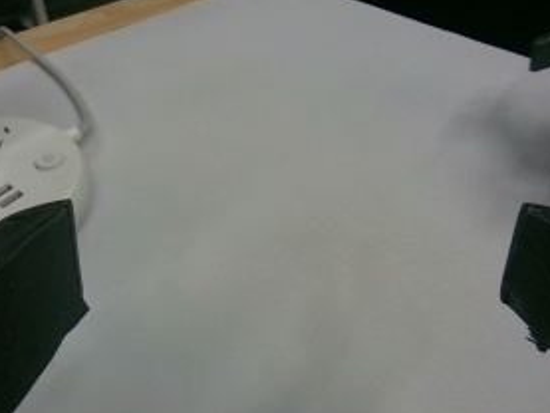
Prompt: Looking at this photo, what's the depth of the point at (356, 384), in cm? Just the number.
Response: 20.9

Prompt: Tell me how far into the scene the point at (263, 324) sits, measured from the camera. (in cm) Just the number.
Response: 22.4

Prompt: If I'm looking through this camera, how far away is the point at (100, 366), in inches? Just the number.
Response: 7.7

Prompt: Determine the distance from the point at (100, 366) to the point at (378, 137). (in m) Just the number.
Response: 0.262

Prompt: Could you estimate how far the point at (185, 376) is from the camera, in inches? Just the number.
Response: 7.8

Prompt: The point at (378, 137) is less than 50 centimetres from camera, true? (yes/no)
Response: Yes

